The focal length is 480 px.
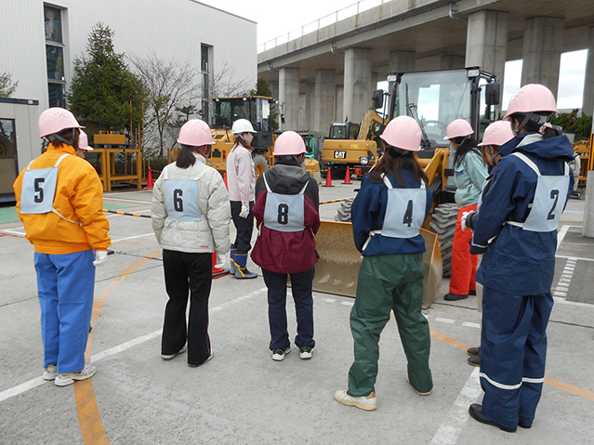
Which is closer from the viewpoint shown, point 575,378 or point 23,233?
point 575,378

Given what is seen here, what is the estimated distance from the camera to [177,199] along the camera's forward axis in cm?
379

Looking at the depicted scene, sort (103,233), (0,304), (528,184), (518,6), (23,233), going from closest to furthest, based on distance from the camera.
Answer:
(528,184), (103,233), (0,304), (23,233), (518,6)

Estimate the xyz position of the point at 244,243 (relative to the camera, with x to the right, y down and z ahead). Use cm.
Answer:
(-68, 28, 634)

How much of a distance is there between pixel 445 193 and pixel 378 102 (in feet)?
7.75

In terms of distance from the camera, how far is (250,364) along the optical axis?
3.98 metres

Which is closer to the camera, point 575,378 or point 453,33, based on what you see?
point 575,378

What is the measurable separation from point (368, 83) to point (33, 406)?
121 feet

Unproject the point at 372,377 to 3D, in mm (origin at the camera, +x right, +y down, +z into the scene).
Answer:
(517, 1065, 3328)

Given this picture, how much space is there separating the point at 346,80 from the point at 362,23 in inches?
211

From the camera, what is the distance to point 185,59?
92.2 ft

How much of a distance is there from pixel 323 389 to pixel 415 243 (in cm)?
129

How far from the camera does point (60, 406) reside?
331cm

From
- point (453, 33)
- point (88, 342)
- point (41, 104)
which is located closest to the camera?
point (88, 342)

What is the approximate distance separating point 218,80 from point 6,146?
19.3 metres

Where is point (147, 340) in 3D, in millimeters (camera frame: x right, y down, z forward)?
(-1378, 1087, 4466)

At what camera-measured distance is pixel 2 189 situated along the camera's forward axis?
42.7 ft

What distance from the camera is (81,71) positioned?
2034 cm

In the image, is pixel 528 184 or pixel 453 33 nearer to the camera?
pixel 528 184

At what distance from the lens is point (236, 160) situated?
6.41 meters

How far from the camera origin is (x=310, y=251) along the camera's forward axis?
4.03 meters

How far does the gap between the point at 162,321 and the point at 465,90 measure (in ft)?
19.1

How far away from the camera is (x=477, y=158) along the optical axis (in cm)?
538
